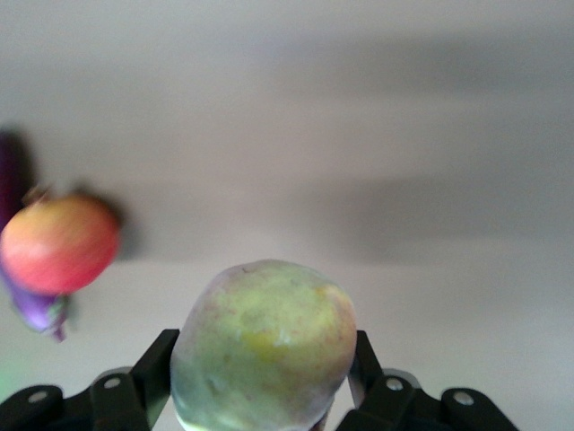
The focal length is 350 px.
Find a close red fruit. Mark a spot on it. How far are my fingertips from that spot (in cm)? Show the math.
Where the fingertips would meet: pixel (266, 343), depth ≈ 16.4 cm
Close red fruit: pixel (58, 242), depth ≈ 24.7 cm
Ahead = object depth - fingertip depth = 24.7 - 16.4 = 8.3 cm
Right of the fingertips ≈ -15.5 cm
Down from the fingertips ≈ -4.1 cm
Distance = √(ahead² + right² + down²) = √(8.3² + (-15.5)² + (-4.1)²) = 18.1 cm
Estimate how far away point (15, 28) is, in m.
0.231
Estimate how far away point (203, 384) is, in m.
0.123
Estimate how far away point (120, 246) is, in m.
0.326
